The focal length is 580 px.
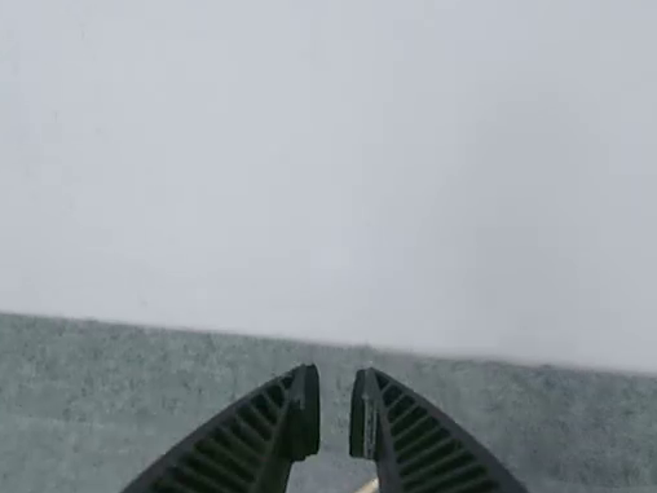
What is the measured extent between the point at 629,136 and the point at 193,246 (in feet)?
0.94

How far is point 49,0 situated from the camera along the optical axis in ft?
1.00

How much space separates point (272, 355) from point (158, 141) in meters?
0.18

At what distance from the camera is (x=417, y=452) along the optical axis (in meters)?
0.10

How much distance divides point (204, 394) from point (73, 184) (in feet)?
0.54

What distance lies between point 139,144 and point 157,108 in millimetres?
30

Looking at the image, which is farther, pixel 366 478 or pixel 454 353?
pixel 454 353

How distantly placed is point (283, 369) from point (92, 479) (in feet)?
0.46

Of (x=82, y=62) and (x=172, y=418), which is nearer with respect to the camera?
(x=82, y=62)

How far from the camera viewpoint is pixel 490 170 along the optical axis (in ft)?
1.13

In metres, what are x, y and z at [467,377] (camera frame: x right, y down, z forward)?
(0.105, 0.099, 0.432)

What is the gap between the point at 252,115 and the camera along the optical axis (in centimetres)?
33.8

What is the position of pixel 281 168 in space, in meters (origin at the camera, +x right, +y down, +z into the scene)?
(-0.029, -0.047, 0.362)

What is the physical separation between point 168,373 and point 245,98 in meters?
0.21

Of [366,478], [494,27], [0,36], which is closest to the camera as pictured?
[494,27]

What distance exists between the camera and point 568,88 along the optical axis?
304mm

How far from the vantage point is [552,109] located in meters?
0.31

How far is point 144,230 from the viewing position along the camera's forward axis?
1.347 ft

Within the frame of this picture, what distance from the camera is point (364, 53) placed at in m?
0.30

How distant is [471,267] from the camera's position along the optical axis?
401mm

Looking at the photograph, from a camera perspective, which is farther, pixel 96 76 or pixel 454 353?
pixel 454 353

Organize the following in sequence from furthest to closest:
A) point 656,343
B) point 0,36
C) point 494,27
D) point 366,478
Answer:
point 656,343
point 366,478
point 0,36
point 494,27

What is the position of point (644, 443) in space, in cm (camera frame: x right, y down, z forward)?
(22.3, 13.9, 39.6)
